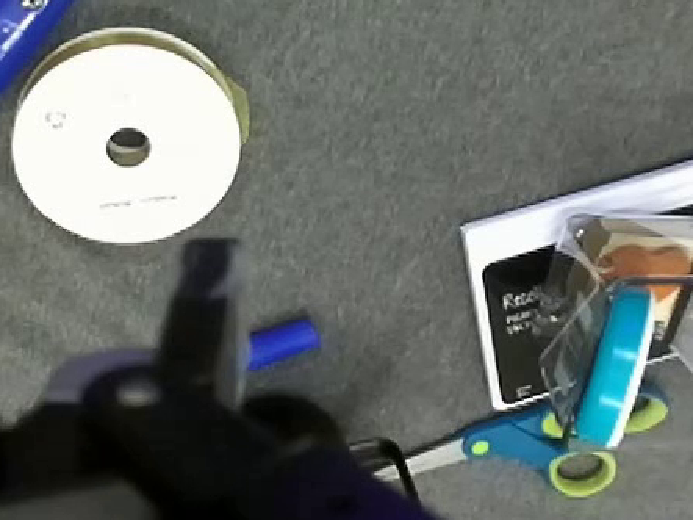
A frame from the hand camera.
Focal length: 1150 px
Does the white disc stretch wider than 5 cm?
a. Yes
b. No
a.
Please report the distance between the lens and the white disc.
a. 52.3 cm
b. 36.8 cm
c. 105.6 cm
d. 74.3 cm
a.
